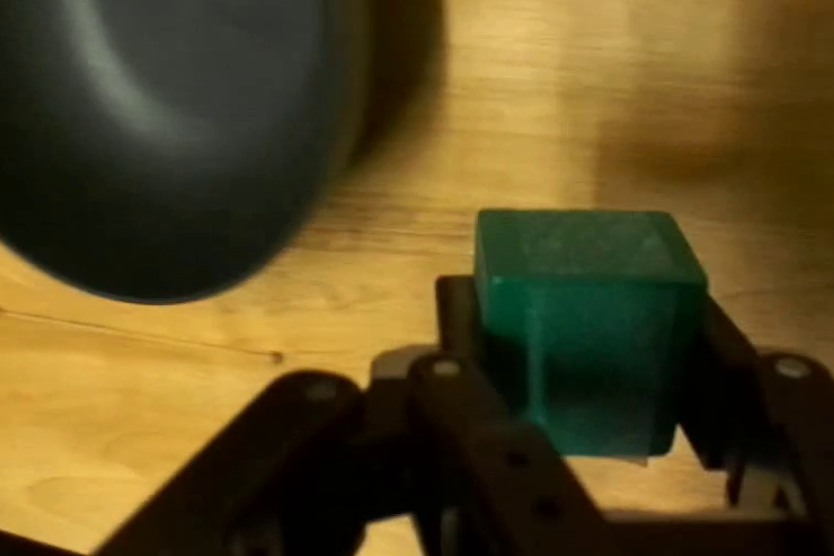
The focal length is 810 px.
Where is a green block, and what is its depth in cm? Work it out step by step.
Position in the image: (591, 334)
Edge pixels: (591, 210), (591, 456)
Apparent size = 456 - 210 = 246 px
Real size: about 4.7 cm
Distance from the camera = focal length * real size / apparent size = 810 * 4.7 / 246 = 15.5 cm
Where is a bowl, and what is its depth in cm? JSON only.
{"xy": [193, 57], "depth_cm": 29.9}
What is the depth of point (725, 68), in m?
0.241
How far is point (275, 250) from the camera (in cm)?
24.4
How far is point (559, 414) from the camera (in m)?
0.150
